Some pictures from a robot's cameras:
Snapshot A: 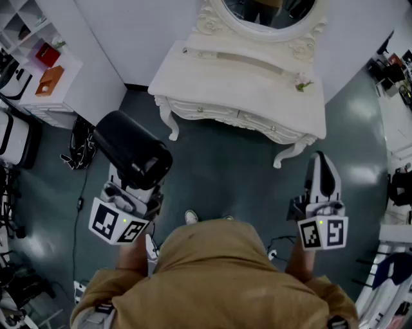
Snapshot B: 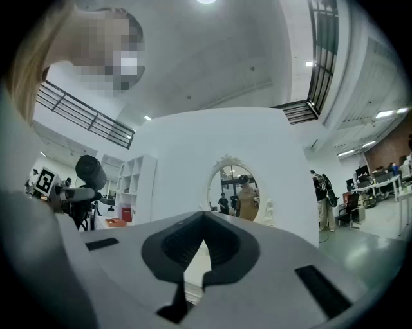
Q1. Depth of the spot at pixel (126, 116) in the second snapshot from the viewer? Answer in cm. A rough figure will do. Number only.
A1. 432

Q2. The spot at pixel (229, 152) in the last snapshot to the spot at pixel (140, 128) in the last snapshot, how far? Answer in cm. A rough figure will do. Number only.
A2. 337

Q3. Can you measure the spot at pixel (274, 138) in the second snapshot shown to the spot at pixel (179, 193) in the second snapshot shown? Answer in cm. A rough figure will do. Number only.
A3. 115

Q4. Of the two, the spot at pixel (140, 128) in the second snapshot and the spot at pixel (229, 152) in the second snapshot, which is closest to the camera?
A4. spot at pixel (229, 152) in the second snapshot

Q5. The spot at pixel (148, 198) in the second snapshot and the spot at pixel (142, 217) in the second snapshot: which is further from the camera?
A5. spot at pixel (148, 198) in the second snapshot

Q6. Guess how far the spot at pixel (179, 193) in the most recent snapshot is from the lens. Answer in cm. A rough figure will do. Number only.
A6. 109

